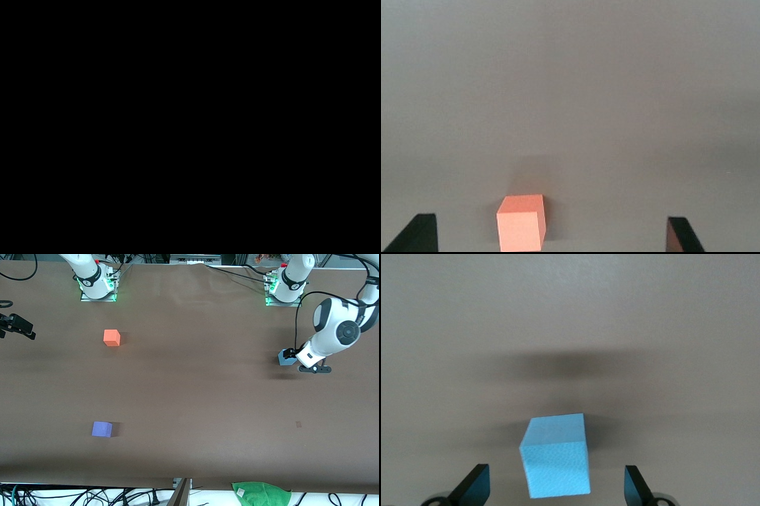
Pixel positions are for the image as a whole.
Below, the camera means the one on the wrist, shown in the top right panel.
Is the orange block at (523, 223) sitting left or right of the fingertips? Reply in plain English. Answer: Left, that's it.
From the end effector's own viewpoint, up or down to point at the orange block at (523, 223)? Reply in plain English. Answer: Down, as the camera sees it.
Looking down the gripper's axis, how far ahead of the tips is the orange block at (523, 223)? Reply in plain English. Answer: Around 38.8 cm to go.
